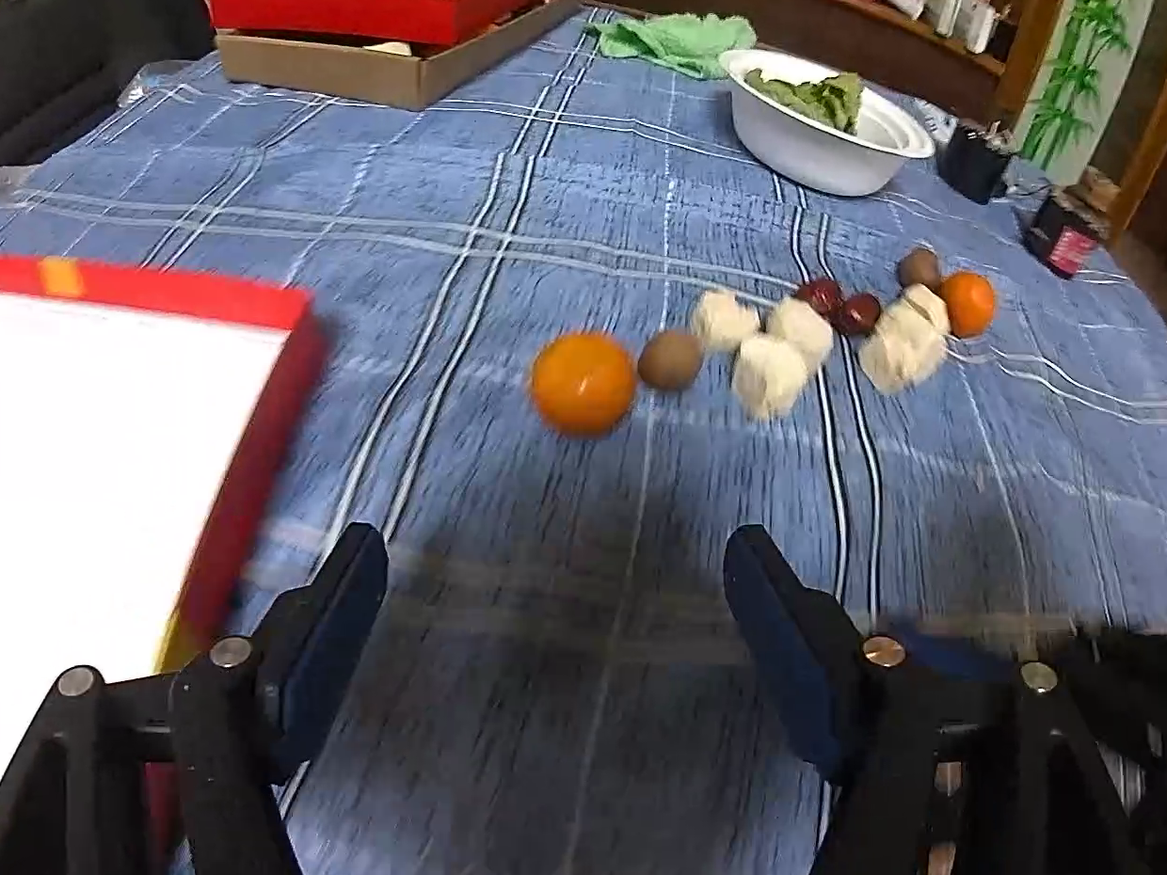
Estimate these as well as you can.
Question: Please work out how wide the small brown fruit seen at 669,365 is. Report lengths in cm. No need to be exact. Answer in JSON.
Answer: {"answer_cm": 2}

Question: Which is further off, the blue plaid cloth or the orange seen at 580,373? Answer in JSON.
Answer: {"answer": "orange"}

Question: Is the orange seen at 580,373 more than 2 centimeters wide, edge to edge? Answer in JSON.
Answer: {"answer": true}

